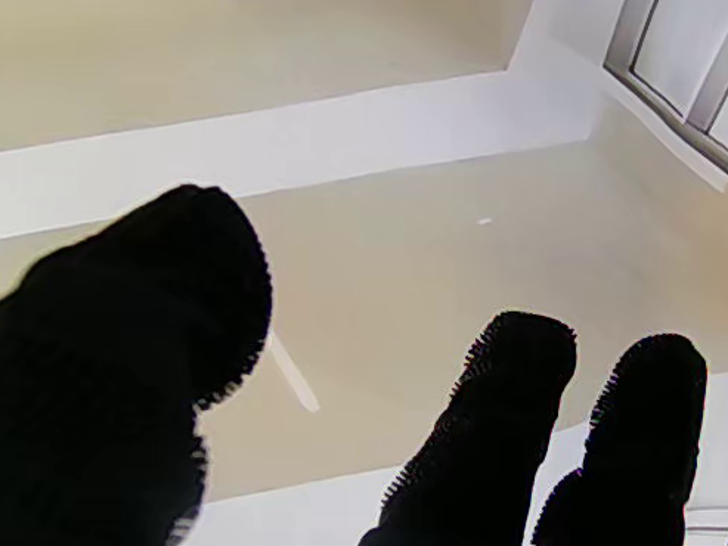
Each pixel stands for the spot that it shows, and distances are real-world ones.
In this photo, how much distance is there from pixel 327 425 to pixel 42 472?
1.608ft

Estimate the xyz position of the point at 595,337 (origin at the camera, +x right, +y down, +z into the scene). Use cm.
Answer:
(15.8, 4.3, 52.9)

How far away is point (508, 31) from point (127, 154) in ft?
0.806

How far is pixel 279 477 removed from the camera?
558 mm

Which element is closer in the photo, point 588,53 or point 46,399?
point 46,399

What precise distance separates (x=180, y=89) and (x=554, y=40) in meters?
0.230

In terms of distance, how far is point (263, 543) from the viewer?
56.6cm

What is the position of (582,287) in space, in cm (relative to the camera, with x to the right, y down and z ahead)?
(14.7, 0.9, 52.5)

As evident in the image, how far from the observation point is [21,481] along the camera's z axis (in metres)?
0.067

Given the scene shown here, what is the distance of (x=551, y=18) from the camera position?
500mm

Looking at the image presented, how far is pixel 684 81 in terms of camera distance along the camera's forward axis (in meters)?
0.521

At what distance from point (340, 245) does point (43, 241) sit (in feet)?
0.599

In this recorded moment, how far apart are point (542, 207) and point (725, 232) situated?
0.133m

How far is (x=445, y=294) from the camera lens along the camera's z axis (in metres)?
0.529

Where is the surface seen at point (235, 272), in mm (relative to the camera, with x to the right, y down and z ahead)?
(-13, 0, 90)

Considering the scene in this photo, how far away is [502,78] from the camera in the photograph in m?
0.503

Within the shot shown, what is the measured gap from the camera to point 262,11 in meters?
0.514

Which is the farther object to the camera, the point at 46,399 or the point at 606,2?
the point at 606,2

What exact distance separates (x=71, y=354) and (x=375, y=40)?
18.06 inches

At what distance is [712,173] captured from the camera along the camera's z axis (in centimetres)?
52.1

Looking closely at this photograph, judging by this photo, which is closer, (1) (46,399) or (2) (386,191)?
(1) (46,399)
